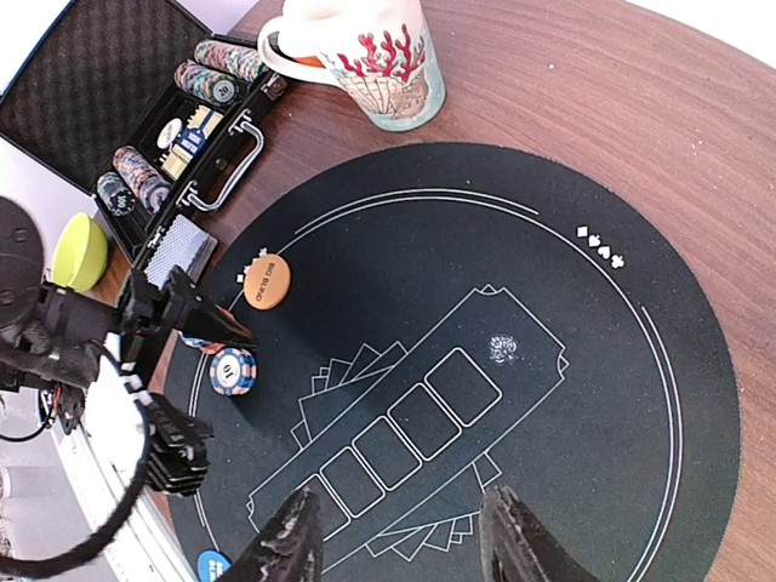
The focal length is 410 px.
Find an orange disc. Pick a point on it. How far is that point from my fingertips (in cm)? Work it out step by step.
Where the fingertips would meet: pixel (400, 508), depth ≈ 9.2 cm
Orange disc: pixel (268, 279), depth ≈ 34.1 cm
Ahead = object depth - fingertip depth = 34.1 - 9.2 = 24.9 cm
Right of the fingertips ≈ -10.9 cm
Down from the fingertips ≈ -6.2 cm
Total distance = sqrt(ahead^2 + right^2 + down^2) = sqrt(24.9^2 + (-10.9)^2 + (-6.2)^2) = 27.9 cm
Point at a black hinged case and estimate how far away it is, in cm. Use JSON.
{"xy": [95, 91], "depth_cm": 42.3}
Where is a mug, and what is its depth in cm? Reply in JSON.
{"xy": [372, 47], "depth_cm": 24.3}
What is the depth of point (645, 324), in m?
0.232
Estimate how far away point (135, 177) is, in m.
0.412
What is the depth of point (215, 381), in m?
0.323
